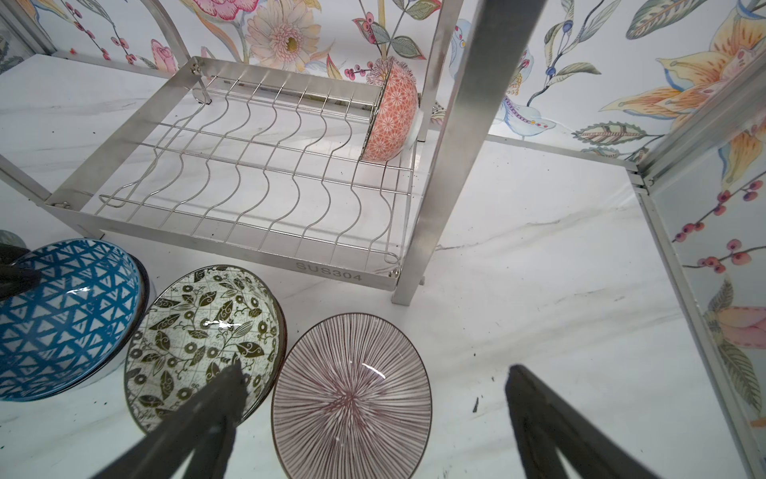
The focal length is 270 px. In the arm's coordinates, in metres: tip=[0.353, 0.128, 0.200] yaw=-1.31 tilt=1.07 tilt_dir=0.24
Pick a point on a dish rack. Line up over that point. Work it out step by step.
Dish rack: pixel (232, 170)
Going straight down, the gripper lands at: (362, 405)
Gap right in the picture ~ -0.192 m
Gap up in the picture ~ 0.272 m
Picture right, in the arm's axes = (cos(yaw), sin(yaw)) = (cos(-1.31), sin(-1.31)) = (0.258, -0.966)
Picture up, in the arm's axes = (-sin(yaw), cos(yaw)) = (0.966, 0.258)
Move = gap right * picture right + gap up * picture up = -0.192 * (0.258, -0.966) + 0.272 * (0.966, 0.258) = (0.213, 0.256) m
Goal = tip + move = (0.353, 0.128) + (0.213, 0.256) = (0.566, 0.384) m
Distance to move = sqrt(0.213**2 + 0.256**2) = 0.333 m
Lined up already (within 0.02 m)? 0.333 >= 0.02, so no
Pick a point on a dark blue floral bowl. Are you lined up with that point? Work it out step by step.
Dark blue floral bowl: pixel (68, 325)
Going straight down, the gripper lands at: (362, 405)
Gap right in the picture ~ -0.276 m
Gap up in the picture ~ 0.060 m
Picture right, in the arm's axes = (cos(yaw), sin(yaw)) = (cos(-1.31), sin(-1.31)) = (0.258, -0.966)
Picture up, in the arm's axes = (-sin(yaw), cos(yaw)) = (0.966, 0.258)
Move = gap right * picture right + gap up * picture up = -0.276 * (0.258, -0.966) + 0.060 * (0.966, 0.258) = (-0.013, 0.282) m
Goal = tip + move = (0.353, 0.128) + (-0.013, 0.282) = (0.340, 0.410) m
Distance to move = sqrt((-0.013)**2 + 0.282**2) = 0.282 m
Lined up (within 0.02 m)? 0.282 >= 0.02, so no
